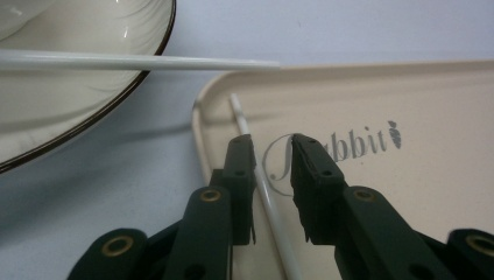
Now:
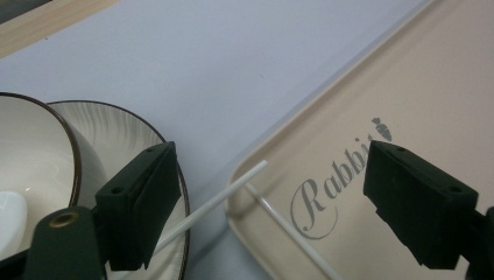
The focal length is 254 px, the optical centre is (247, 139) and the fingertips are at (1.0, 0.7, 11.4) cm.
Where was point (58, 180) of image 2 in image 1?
out of view
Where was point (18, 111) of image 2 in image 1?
out of view
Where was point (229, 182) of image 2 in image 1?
[215, 79]
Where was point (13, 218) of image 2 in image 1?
out of view
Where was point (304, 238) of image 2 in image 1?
[267, 185]
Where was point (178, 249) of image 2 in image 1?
[110, 98]
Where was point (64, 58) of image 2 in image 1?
out of view
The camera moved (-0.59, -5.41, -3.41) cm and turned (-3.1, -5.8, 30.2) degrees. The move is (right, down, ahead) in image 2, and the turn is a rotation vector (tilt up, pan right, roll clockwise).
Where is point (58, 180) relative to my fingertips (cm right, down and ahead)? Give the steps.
In image 1: out of view, so can't triangulate
Depth ≈ 15.9 cm
Right of the camera ≈ -12.0 cm
Down from the camera ≈ 2.6 cm
From the fingertips = (right, down, depth) - fingertips = (-12.0, 2.6, 15.9) - (1.0, 0.7, 11.4) = (-13.0, 1.9, 4.5) cm
Between the fingers? no
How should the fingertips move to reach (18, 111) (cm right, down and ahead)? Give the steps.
In image 1: out of view, so can't triangulate
Depth ≈ 12.3 cm
Right of the camera = (x - centre x) · depth / focal length = (18 - 247) · 12.3 / 254 = -11.1 cm
Down from the camera = (y - centre y) · depth / focal length = (111 - 139) · 12.3 / 254 = -1.4 cm
From the fingertips = (right, down, depth) - fingertips = (-11.1, -1.4, 12.3) - (1.0, 0.7, 11.4) = (-12.1, -2.1, 0.9) cm
Between the fingers? no
